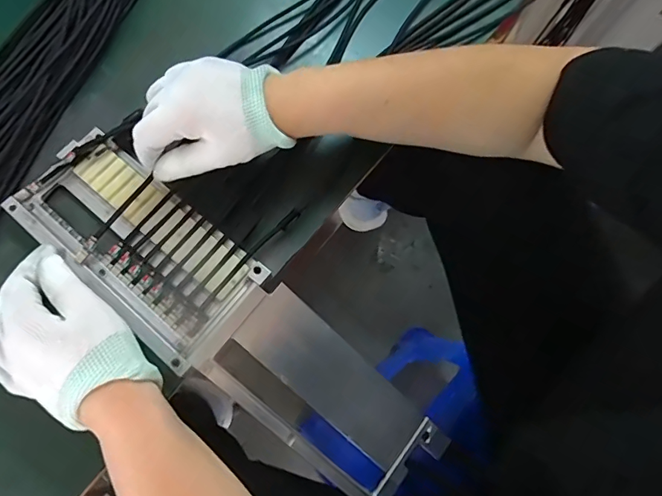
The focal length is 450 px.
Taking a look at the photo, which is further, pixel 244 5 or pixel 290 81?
pixel 244 5

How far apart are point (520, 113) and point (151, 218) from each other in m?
0.29

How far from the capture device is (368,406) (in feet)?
1.22

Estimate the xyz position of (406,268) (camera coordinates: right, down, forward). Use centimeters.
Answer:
(19.3, 5.1, 119.2)

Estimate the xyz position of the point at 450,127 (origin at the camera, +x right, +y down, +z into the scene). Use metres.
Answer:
(0.088, -0.090, 0.337)

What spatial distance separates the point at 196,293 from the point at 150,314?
0.120ft

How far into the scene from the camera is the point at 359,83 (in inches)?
12.36

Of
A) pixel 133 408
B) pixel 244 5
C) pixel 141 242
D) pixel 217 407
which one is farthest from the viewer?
pixel 217 407

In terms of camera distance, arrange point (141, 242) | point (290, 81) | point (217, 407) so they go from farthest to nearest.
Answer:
1. point (217, 407)
2. point (141, 242)
3. point (290, 81)

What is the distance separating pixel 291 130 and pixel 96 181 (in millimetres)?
172

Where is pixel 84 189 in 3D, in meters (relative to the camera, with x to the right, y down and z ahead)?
(-0.206, -0.049, 0.357)

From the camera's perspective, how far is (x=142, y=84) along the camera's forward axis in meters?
0.43

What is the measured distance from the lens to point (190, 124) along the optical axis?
292 millimetres

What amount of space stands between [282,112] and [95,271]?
0.19m

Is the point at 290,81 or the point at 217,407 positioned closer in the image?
the point at 290,81

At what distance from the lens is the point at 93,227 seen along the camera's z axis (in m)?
0.35

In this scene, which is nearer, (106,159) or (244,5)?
(106,159)

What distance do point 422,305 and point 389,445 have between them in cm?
82.1

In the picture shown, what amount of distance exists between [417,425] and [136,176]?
31.0 centimetres

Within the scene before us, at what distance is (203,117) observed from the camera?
0.29m

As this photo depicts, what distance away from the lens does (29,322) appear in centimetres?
26.4

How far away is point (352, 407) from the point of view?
36.7cm

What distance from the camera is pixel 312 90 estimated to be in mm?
314
